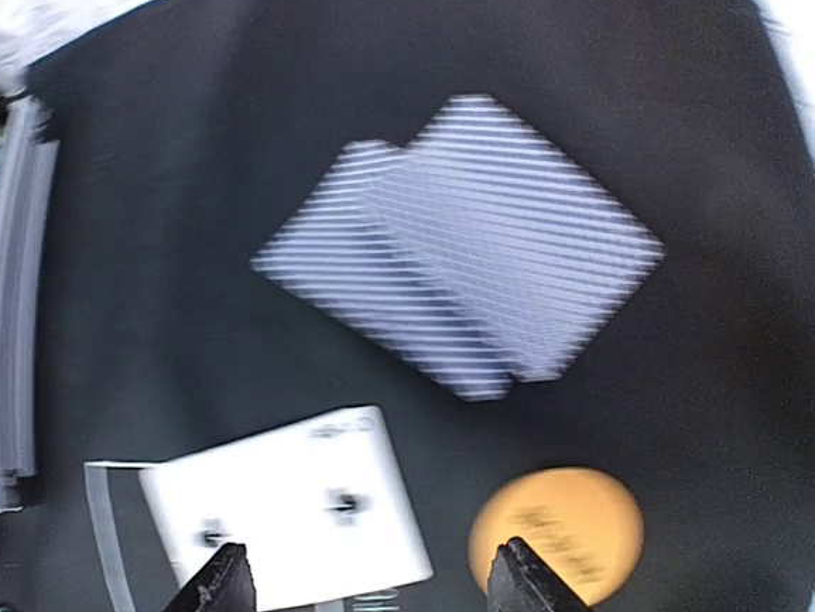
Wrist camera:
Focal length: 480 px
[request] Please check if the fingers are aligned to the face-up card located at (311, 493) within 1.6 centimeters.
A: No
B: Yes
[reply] A
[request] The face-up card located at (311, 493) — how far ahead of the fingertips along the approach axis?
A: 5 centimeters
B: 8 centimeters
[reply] A
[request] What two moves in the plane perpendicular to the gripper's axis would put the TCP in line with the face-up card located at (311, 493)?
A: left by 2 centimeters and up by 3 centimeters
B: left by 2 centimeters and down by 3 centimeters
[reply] B
